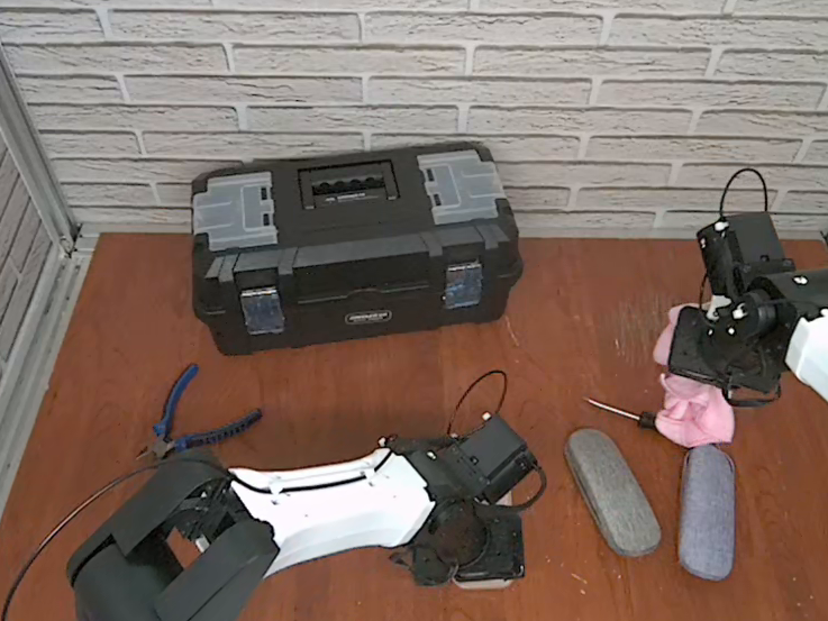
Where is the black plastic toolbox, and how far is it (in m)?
(347, 246), 0.974 m
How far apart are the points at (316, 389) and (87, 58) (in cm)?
51.8
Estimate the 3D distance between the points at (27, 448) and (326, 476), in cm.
59.2
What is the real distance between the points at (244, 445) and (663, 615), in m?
0.521
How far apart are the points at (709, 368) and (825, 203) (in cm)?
59.6
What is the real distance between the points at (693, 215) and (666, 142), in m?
0.153
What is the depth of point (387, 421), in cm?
103.2
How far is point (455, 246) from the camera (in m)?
0.989
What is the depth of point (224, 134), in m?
1.139
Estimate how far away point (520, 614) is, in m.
0.875
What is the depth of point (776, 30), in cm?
101.6
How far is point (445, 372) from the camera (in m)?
1.075
